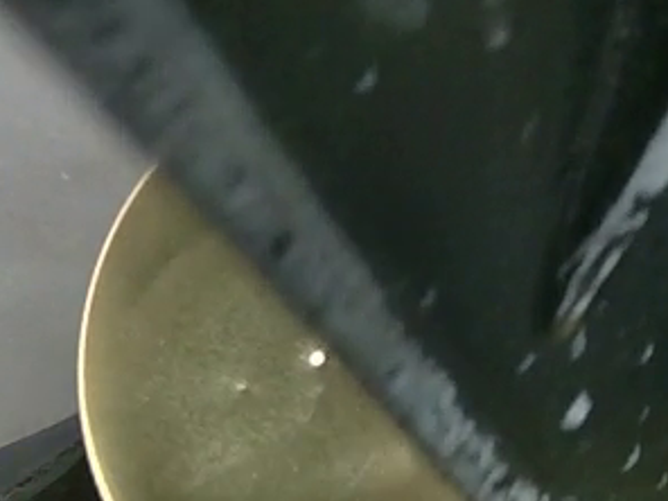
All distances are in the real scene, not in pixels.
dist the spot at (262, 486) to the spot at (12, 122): 6 inches.
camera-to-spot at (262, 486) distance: 3 inches.
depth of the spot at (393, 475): 3 inches.
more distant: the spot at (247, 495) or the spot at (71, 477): The spot at (71, 477).
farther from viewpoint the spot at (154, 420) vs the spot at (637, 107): The spot at (154, 420).
